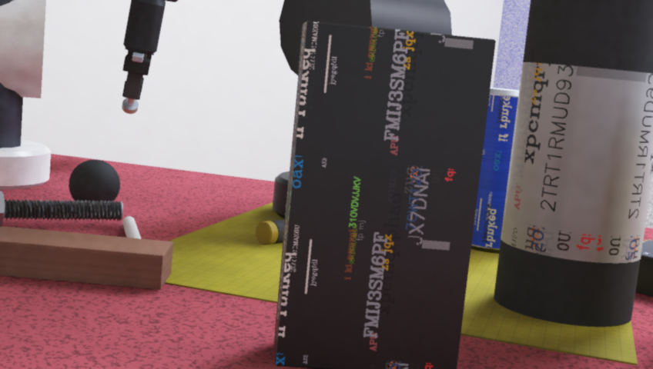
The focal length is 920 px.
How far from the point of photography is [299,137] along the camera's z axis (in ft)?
1.377

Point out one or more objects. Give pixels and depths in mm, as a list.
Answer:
- ball [94, 181]: 760 mm

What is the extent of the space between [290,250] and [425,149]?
79 mm

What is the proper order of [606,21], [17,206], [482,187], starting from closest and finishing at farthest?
[606,21] → [17,206] → [482,187]

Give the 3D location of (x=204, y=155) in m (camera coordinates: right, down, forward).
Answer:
(-0.553, -0.131, 4.153)

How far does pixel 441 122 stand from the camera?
0.424 m

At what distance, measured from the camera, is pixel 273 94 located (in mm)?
4282

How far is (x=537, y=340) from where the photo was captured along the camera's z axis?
0.515m

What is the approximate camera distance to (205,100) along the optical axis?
4.112 metres

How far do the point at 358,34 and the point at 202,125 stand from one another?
12.326ft

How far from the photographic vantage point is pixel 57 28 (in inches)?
146.62

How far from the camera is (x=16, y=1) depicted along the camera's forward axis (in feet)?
2.750

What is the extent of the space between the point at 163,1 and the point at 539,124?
1.964 feet

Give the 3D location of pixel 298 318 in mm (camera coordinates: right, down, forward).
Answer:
(-13, 63, 432)

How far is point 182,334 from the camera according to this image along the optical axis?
47.0 cm

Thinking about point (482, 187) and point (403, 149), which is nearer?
point (403, 149)

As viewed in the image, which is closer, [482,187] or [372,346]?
[372,346]

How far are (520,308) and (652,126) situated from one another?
0.136 m
